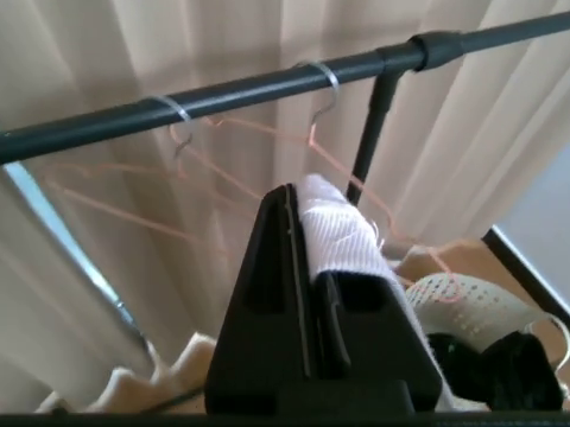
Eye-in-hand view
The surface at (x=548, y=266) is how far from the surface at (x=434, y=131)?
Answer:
About 90.3 centimeters.
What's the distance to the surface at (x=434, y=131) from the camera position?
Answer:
About 91.0 centimeters.
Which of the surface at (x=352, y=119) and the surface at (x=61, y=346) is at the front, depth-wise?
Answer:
The surface at (x=352, y=119).
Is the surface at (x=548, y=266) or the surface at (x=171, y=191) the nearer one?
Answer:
The surface at (x=171, y=191).
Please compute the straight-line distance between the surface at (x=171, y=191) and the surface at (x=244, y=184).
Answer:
About 17.9 centimeters.
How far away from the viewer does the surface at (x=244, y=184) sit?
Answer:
About 81.5 centimeters.
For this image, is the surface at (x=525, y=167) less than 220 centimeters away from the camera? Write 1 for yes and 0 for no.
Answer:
1
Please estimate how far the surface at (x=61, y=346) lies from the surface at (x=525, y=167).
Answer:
About 149.6 centimeters.
